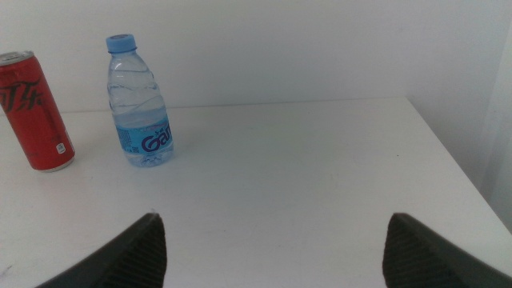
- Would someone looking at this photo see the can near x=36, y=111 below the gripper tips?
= no
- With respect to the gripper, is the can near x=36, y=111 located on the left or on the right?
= left
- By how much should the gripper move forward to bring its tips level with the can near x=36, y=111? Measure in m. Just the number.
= 0.33
